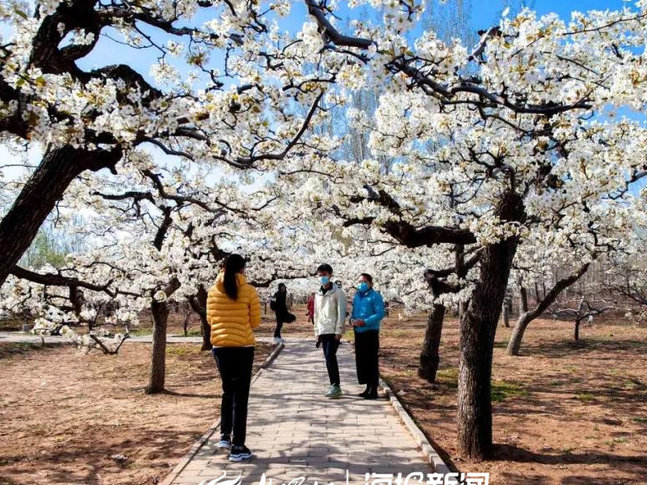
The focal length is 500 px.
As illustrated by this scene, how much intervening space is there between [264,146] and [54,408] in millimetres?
6651

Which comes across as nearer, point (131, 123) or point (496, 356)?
point (131, 123)

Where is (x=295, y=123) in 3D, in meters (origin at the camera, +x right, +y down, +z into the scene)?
(-0.35, -1.54, 6.57)

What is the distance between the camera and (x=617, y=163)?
5.53m

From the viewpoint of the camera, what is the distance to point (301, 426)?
21.2ft

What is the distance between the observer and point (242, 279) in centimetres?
539

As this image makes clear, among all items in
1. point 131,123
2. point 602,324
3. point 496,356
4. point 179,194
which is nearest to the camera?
point 131,123

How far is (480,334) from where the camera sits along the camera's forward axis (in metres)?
6.08

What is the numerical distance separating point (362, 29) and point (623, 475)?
5.52m

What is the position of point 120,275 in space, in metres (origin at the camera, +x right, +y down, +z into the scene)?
(-3.73, 0.61, 9.42)

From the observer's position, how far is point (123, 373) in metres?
13.2

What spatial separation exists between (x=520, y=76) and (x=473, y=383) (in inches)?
151

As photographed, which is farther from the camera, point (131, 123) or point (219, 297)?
point (219, 297)

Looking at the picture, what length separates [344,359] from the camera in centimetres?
1300

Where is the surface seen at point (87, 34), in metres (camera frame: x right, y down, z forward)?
(-2.18, -1.92, 4.76)

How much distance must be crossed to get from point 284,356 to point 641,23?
11326 millimetres

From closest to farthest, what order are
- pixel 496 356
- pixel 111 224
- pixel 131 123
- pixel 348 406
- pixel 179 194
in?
pixel 131 123 < pixel 348 406 < pixel 179 194 < pixel 111 224 < pixel 496 356

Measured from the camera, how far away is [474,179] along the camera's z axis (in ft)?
26.2

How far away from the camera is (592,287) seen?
21.2m

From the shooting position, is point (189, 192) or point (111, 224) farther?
point (111, 224)

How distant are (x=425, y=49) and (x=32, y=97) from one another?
3093 millimetres

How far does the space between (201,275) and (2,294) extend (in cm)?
468

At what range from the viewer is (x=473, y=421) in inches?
236
